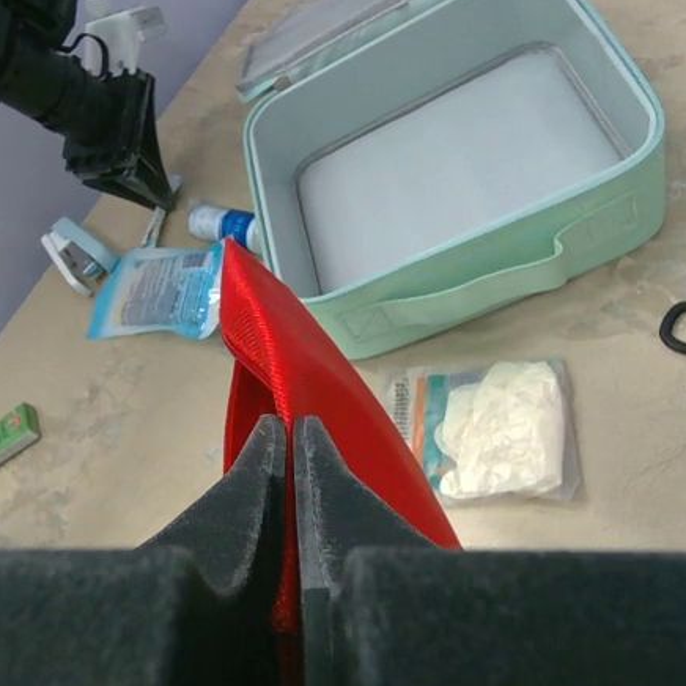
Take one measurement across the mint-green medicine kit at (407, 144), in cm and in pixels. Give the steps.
Physical size ≈ 25.8 cm
Endpoints: (255, 202), (632, 60)
Size in the image = √((632 - 255)² + (202 - 60)²) = 403 px
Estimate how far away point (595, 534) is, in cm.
37.3
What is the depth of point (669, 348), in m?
0.40
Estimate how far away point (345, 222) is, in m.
0.55
